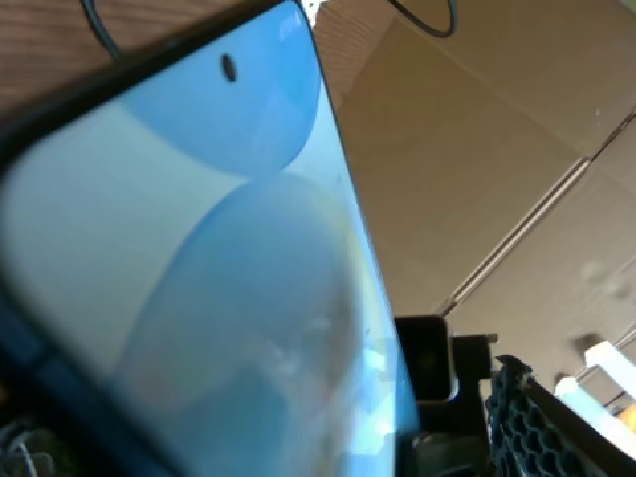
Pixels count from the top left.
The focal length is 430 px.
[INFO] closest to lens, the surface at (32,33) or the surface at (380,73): The surface at (32,33).
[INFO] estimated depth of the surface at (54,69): 0.263 meters.
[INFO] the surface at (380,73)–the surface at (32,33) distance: 0.686 meters.
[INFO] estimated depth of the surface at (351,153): 0.894 meters.
